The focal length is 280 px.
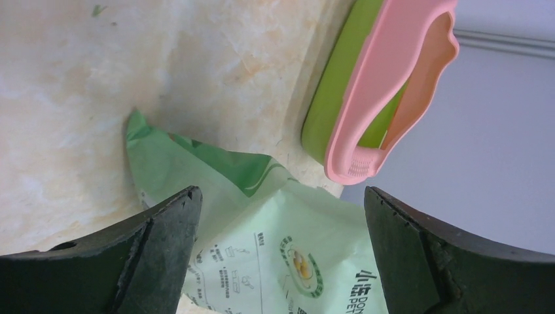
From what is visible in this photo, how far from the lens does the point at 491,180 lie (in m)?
0.71

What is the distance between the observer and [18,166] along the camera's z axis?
20.5cm

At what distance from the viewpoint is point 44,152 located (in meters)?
0.21

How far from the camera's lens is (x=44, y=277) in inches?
2.06

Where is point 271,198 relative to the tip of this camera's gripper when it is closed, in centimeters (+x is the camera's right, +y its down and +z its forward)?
(-0.7, 0.9, 4.7)

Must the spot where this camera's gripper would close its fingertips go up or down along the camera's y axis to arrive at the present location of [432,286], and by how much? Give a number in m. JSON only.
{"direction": "down", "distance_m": 0.018}

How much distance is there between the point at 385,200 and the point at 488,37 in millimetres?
799

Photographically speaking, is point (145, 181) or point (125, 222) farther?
point (145, 181)

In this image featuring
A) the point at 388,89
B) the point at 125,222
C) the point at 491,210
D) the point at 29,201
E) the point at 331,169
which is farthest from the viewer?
the point at 491,210

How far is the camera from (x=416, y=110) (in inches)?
24.17

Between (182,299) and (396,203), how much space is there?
16.18 inches

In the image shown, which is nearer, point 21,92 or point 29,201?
point 21,92

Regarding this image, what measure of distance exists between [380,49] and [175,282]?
413 millimetres

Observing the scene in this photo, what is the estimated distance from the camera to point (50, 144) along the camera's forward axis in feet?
0.71

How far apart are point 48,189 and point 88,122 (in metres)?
0.06

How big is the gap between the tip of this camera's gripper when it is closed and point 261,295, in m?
0.14

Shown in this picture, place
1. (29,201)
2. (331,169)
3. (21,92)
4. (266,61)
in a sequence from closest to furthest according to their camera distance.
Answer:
(21,92)
(29,201)
(266,61)
(331,169)

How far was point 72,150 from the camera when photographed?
23.0 cm

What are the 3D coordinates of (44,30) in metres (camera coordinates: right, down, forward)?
(-0.160, -0.085, 0.188)

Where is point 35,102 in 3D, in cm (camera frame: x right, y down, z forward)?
(-17.6, -3.9, 19.9)

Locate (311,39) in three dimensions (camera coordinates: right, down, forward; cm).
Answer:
(4.6, -18.1, 43.5)

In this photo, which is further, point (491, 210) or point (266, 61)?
point (491, 210)

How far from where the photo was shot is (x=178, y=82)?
282 millimetres

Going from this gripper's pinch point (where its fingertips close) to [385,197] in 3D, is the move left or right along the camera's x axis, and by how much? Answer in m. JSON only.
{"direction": "right", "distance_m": 0.045}

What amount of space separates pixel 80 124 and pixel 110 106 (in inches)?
1.08

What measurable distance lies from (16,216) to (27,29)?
0.14m

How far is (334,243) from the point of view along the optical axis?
0.18m
